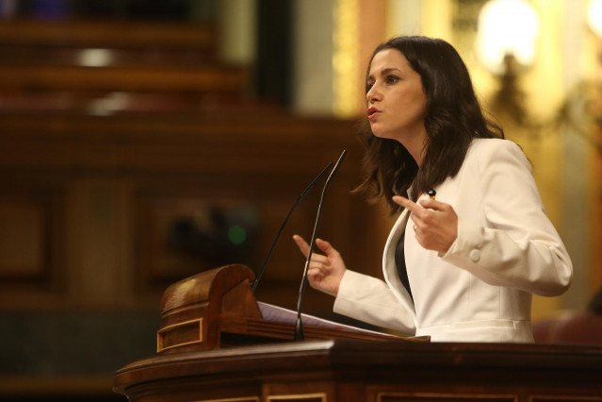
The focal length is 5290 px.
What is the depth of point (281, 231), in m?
10.326
